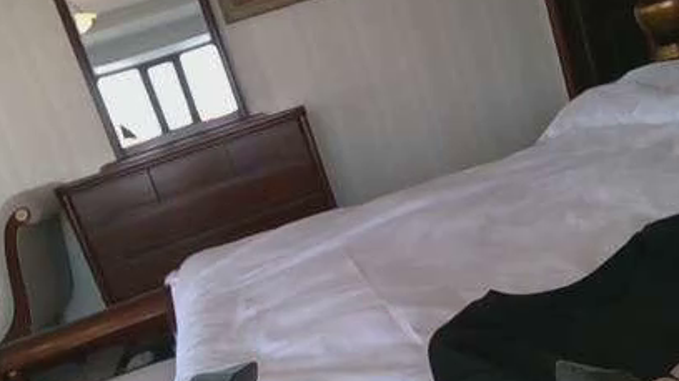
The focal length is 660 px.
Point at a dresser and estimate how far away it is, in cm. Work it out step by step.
Location: (242, 178)
Edge pixels: (84, 247), (315, 147)
Apparent span = √((315 − 84)² + (247 − 147)²) = 252 px
Real span ≈ 112.8 cm
Depth = focal length × real span ÷ apparent span = 660 × 112.8 ÷ 252 = 295.4 cm
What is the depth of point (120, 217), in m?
2.931
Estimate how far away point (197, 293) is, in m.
1.318
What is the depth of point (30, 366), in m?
1.532
